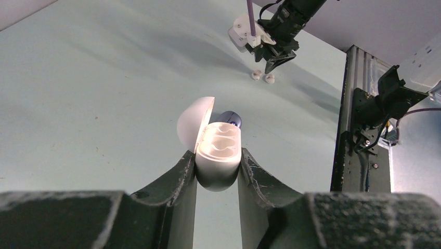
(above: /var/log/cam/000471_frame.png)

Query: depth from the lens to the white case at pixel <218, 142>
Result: The camera is 122 mm from the white case at pixel <218, 142>.
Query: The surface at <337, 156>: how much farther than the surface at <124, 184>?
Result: 155 mm more distance.
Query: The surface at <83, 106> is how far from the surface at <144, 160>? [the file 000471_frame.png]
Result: Looks like 146 mm.
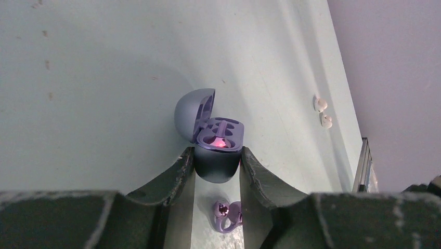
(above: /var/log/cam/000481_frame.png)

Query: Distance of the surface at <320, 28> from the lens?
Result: The depth is 471 mm.
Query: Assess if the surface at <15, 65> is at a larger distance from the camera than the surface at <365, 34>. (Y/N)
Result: N.
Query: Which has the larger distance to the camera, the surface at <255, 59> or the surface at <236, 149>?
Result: The surface at <255, 59> is further away.
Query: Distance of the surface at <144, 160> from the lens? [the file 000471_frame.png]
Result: 374 mm or so.
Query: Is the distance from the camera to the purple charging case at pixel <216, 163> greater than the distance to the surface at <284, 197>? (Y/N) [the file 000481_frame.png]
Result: Y.
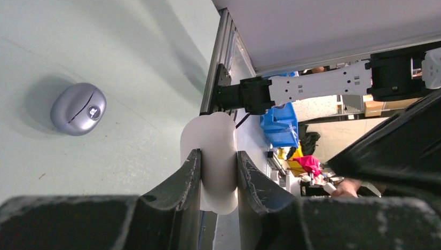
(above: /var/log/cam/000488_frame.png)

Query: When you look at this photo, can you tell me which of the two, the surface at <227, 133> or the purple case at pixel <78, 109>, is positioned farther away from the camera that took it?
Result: The purple case at pixel <78, 109> is farther.
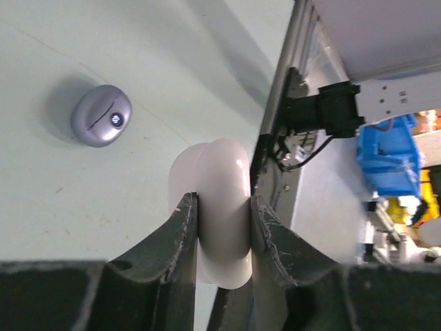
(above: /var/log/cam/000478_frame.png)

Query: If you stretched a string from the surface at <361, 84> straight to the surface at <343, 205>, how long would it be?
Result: It comes to 377 mm.
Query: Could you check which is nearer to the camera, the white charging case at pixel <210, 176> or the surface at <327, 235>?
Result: The white charging case at pixel <210, 176> is closer to the camera.
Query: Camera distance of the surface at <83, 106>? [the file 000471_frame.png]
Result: Close to 389 mm.
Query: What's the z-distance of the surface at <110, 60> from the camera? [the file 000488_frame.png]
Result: 322 mm from the camera.
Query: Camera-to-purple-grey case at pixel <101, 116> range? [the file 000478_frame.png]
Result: Its depth is about 313 mm.
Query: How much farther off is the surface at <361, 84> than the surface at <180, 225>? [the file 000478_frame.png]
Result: The surface at <361, 84> is 390 mm farther back.
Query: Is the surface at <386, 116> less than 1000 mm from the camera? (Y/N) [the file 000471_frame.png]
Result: Y.
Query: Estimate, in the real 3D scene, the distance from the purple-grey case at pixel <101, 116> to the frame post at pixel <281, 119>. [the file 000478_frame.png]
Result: It's about 350 mm.
